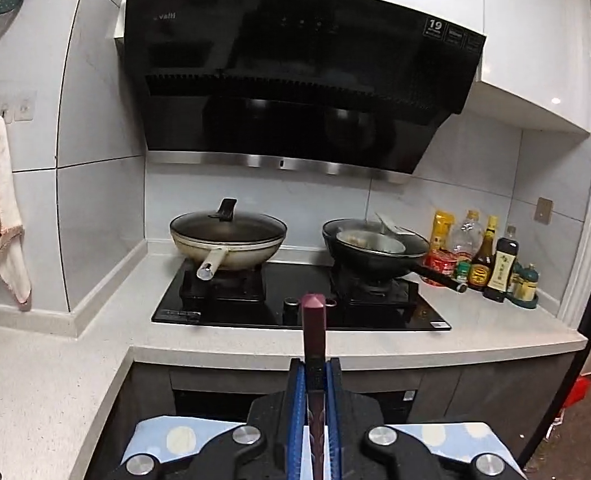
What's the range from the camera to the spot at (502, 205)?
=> Close to 51.1in.
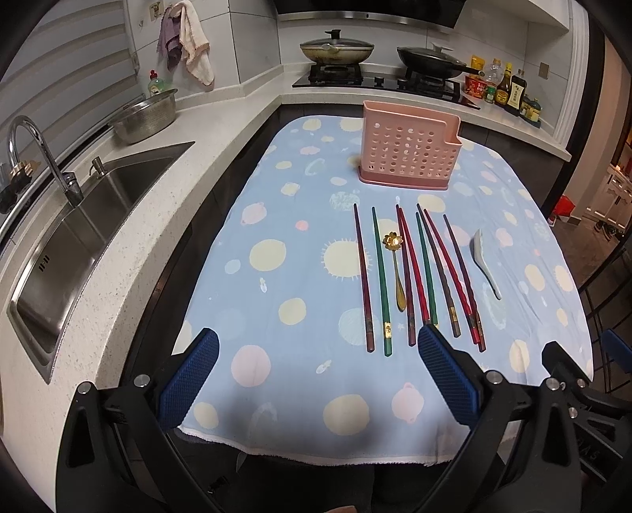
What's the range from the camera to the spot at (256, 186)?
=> Close to 17.1in.
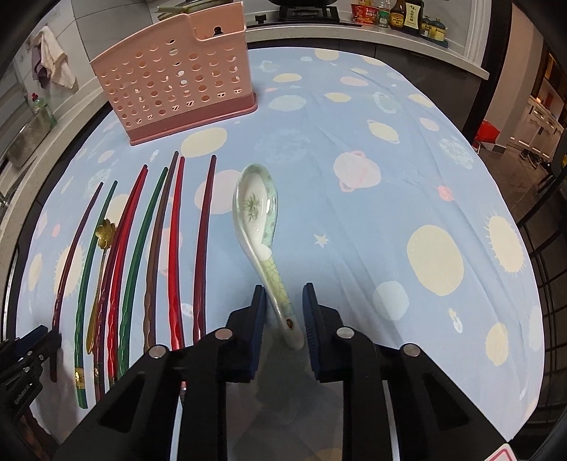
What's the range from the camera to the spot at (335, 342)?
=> Close to 2.9in.
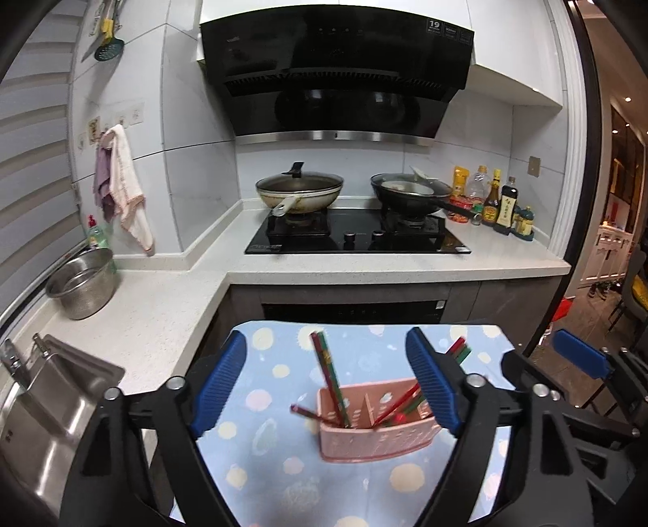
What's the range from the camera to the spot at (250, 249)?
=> Close to 30.6in.
